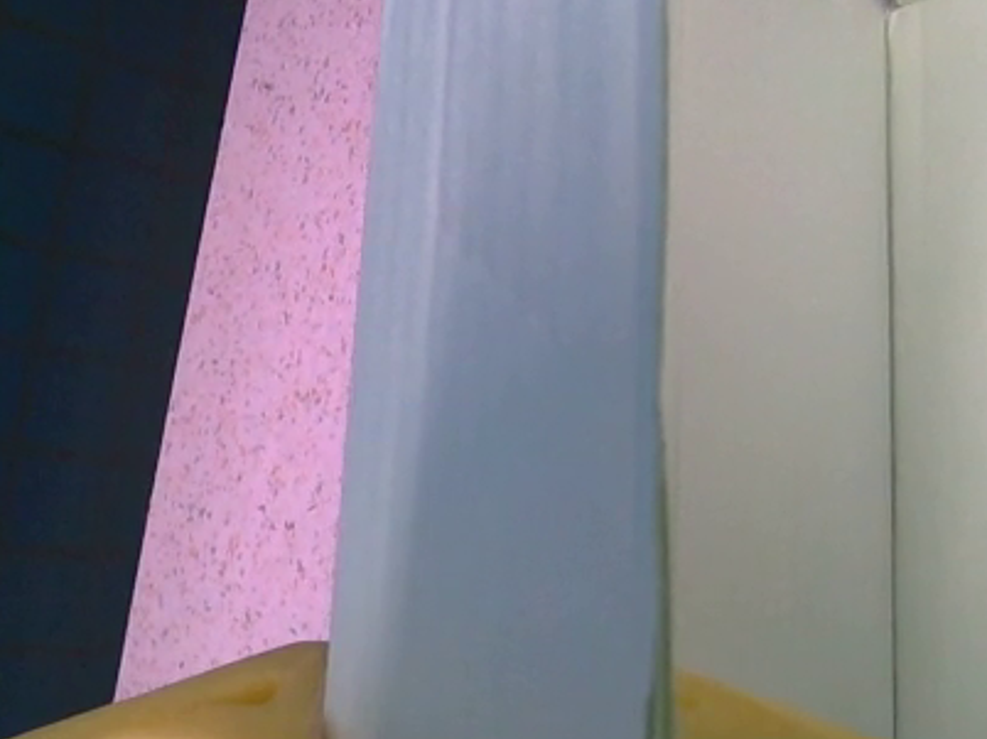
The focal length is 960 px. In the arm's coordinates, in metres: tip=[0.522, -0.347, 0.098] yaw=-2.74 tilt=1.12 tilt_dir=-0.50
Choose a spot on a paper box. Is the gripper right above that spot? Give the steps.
Paper box: pixel (502, 320)
Where the gripper would land: (901, 682)
Error right in the picture ≈ 0.028 m (measured parallel to the ground, though from here the point appears left of the landing spot)
Error up in the picture ≈ 0.027 m
Picture right, in the arm's axes = (cos(yaw), sin(yaw)) = (cos(-2.74), sin(-2.74)) = (-0.920, -0.391)
Picture up, in the arm's axes = (-sin(yaw), cos(yaw)) = (0.391, -0.920)
Move = error right × picture right + error up × picture up = 0.028 × (-0.920, -0.391) + 0.027 × (0.391, -0.920) = (-0.015, -0.036) m
Target = tip + move = (0.522, -0.347) + (-0.015, -0.036) = (0.507, -0.383) m
Length of the move = √((-0.015)² + (-0.036)²) = 0.039 m
Lined up (within 0.02 m)? 0.039 ≥ 0.02, so no
